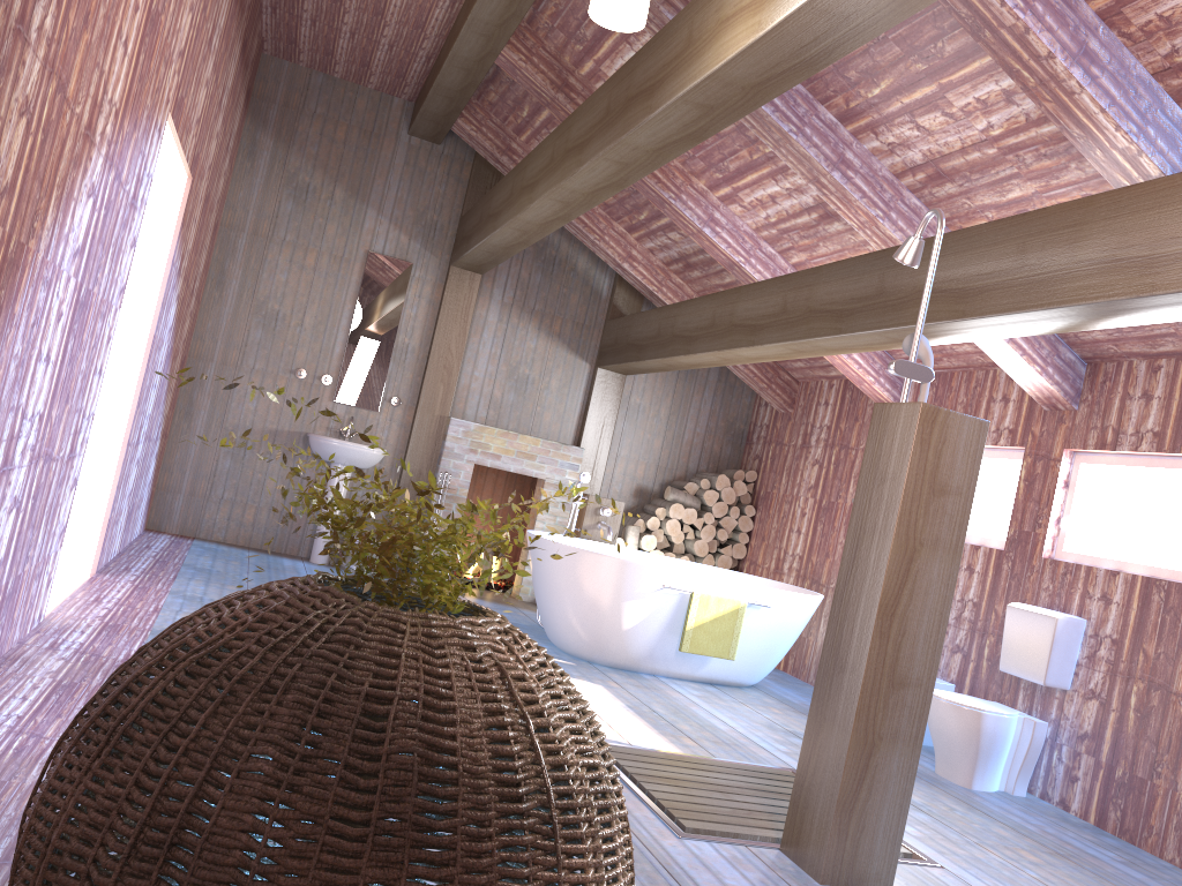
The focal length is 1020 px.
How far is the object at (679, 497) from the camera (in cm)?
839.7
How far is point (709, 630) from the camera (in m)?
5.897
